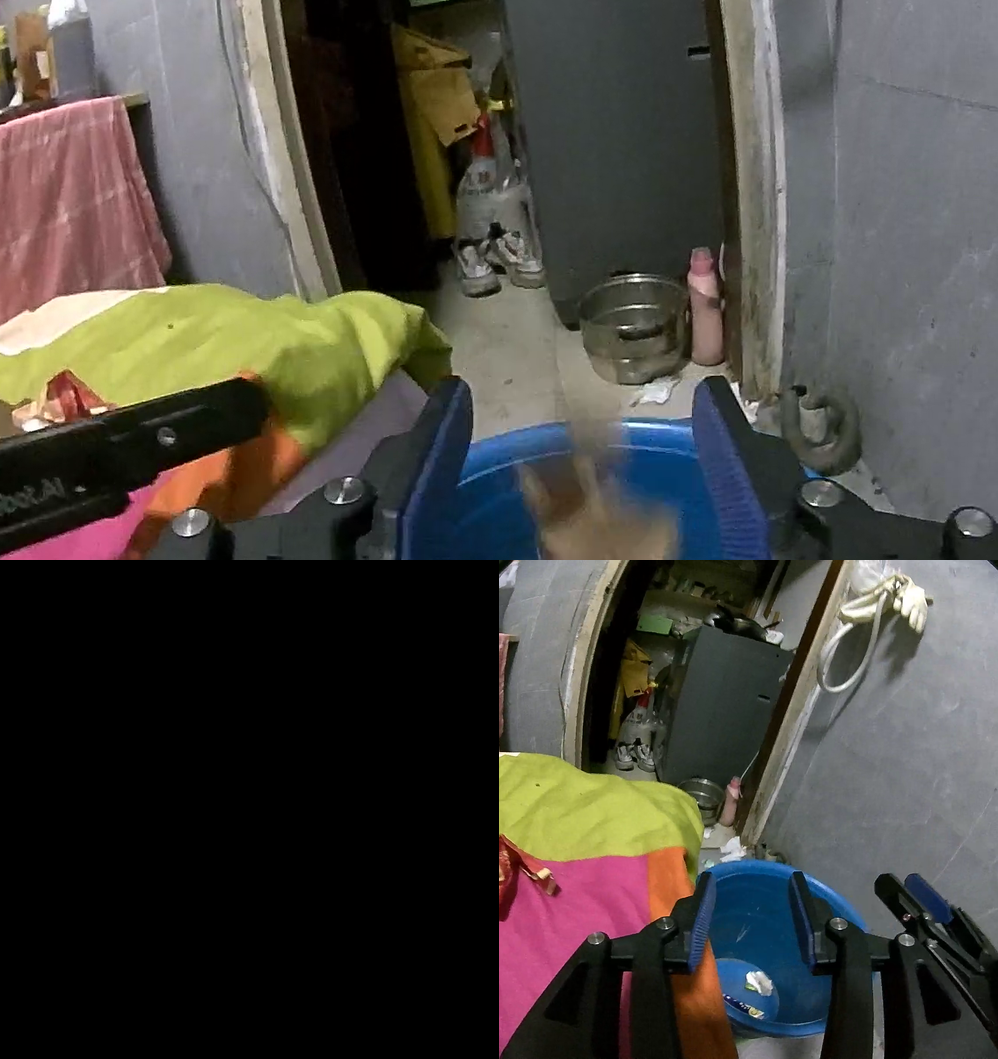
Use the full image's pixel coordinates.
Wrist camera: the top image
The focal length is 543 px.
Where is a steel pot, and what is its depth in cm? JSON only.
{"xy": [633, 326], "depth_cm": 98.4}
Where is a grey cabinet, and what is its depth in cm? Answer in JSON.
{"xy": [615, 103], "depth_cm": 107.0}
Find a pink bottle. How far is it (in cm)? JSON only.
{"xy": [705, 309], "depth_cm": 100.6}
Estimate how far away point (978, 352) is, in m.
0.447
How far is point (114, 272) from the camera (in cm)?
54.3
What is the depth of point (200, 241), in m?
0.736
